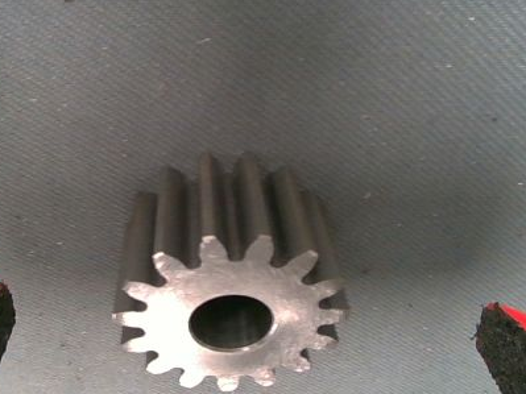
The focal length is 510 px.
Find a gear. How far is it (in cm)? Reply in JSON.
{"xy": [231, 290], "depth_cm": 8.4}
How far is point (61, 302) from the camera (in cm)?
12.0
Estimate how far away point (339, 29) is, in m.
0.083
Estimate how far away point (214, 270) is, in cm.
8.1
